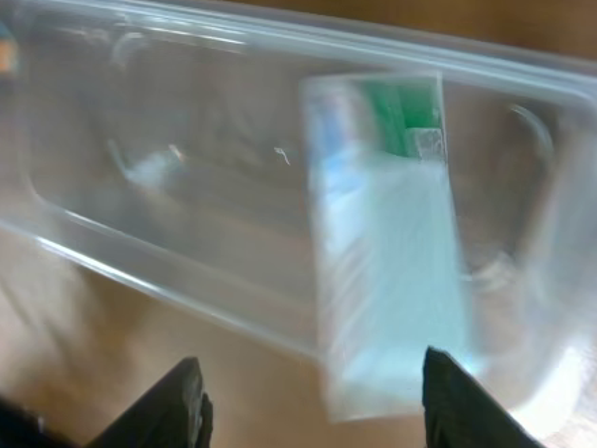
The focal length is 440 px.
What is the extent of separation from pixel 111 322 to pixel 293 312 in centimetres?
17.4

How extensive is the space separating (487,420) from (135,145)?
309 millimetres

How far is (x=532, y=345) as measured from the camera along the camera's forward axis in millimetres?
254

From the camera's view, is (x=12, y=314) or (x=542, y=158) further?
(x=12, y=314)

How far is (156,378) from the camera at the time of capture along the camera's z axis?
14.78 inches

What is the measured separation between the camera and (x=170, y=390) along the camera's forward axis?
0.076 meters

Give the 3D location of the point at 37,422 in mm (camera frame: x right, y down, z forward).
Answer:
(-275, 209, 458)

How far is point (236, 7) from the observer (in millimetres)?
268

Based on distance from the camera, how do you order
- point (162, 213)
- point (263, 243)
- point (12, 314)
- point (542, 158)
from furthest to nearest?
point (12, 314)
point (162, 213)
point (263, 243)
point (542, 158)

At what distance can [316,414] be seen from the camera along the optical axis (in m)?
0.323

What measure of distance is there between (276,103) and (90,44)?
154 millimetres

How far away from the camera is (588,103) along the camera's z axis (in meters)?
0.215

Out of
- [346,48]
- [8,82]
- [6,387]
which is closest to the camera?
[346,48]

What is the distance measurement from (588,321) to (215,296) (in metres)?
0.238

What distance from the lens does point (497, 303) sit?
0.839ft

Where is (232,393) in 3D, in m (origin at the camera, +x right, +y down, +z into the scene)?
(-0.052, 0.134, 0.348)

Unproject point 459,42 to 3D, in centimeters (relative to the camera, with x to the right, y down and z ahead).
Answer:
(8.4, -9.5, 22.9)

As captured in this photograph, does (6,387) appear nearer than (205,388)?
No

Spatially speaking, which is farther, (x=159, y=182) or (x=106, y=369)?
(x=106, y=369)

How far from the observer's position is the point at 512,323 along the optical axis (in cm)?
25.6

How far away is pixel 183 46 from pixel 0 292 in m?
0.316

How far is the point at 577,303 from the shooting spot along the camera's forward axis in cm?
24.0

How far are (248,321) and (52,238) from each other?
0.641ft
